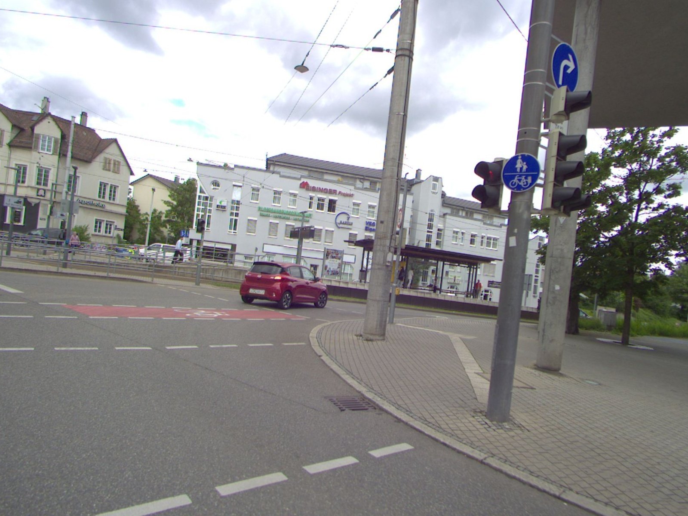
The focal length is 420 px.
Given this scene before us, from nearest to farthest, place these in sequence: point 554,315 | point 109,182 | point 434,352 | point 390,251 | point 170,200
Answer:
1. point 554,315
2. point 434,352
3. point 390,251
4. point 109,182
5. point 170,200

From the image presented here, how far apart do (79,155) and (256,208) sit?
1901 cm

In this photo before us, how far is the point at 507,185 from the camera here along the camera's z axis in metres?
4.77

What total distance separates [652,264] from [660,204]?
3191 millimetres

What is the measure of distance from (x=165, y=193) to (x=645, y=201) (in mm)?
56593

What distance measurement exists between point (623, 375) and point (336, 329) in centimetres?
620

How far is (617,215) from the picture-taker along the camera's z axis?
15.9m

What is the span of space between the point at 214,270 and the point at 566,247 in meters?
20.7

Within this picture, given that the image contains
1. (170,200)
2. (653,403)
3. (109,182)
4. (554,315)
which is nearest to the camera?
(653,403)

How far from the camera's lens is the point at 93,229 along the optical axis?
46.5 m

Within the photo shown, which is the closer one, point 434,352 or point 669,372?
point 434,352

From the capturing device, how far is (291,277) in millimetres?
13994

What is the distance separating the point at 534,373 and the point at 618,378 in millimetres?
2278

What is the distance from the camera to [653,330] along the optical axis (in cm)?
2504

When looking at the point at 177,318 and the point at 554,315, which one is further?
the point at 177,318

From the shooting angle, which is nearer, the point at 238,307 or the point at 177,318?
the point at 177,318

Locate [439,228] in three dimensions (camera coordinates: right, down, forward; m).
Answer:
(11.63, -3.51, 51.87)

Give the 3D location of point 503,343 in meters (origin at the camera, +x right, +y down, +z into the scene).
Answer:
(4.28, 2.21, 11.26)

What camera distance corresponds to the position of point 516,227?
2199 inches

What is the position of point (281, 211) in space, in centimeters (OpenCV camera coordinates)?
(-661, -465, 4495)

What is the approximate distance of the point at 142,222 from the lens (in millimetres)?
57245

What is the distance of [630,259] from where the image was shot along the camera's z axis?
53.0 ft

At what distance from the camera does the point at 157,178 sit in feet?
200
